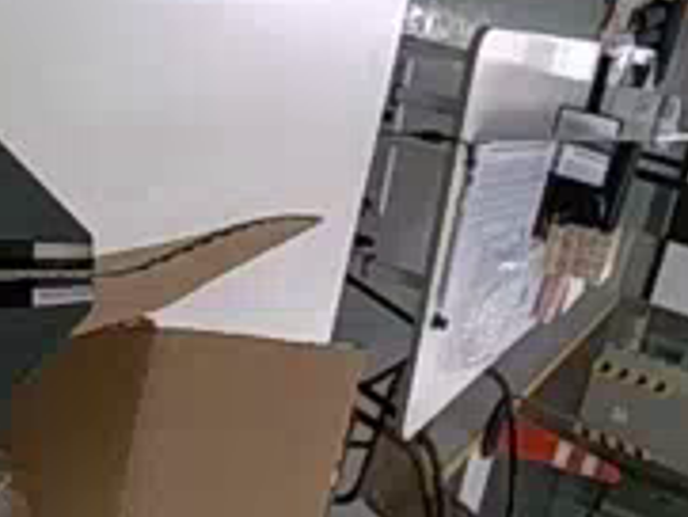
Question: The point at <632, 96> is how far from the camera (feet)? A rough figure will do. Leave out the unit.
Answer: 5

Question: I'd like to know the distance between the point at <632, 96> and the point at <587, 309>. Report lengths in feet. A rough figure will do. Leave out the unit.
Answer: 21

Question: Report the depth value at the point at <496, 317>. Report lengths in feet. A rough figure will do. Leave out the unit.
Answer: 5

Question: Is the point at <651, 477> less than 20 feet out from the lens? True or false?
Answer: False

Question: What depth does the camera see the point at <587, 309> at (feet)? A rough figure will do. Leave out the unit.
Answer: 24

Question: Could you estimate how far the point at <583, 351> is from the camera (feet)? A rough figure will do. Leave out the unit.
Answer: 28

